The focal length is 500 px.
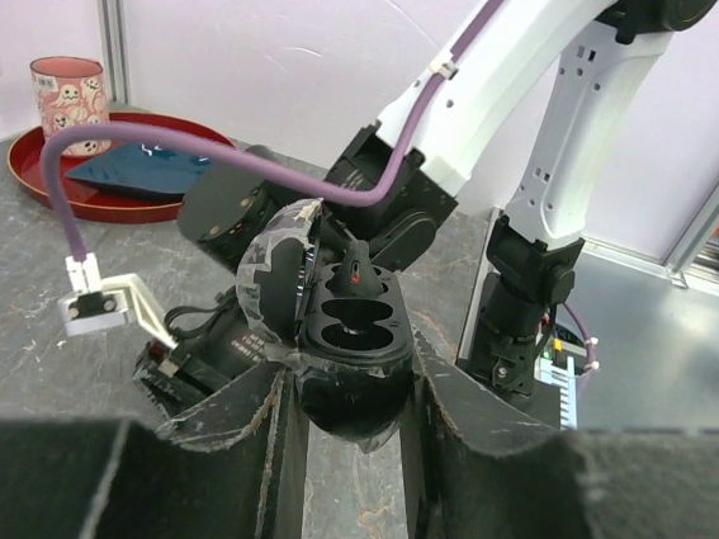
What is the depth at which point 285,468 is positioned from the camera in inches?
3.28

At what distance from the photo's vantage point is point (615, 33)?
1.138ft

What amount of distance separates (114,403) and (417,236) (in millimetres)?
295

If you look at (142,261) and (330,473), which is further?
(142,261)

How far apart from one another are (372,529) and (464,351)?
0.751 feet

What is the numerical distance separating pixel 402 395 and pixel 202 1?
34.55 inches

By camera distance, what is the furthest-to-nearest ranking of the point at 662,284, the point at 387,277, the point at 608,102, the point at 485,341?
the point at 662,284, the point at 485,341, the point at 608,102, the point at 387,277

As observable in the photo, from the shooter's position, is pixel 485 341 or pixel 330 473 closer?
pixel 330 473

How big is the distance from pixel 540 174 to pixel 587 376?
0.25 meters

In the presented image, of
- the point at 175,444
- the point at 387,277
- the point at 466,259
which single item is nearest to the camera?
the point at 175,444

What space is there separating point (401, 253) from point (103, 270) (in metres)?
0.38

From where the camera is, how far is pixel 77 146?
692 mm

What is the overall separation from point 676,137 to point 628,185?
90 millimetres

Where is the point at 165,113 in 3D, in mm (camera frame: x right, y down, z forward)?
(-365, -293, 932)

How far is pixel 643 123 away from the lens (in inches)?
27.44

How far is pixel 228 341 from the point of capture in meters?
0.31

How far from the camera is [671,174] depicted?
2.360ft

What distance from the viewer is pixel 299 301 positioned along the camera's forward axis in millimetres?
107

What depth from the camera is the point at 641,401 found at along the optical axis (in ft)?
1.75

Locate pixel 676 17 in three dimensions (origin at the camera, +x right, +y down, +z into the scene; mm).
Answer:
(208, -166, 322)

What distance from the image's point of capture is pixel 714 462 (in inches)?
1.28

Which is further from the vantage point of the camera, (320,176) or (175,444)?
(320,176)

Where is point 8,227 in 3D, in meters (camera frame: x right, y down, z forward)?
(-0.405, -0.048, 0.568)
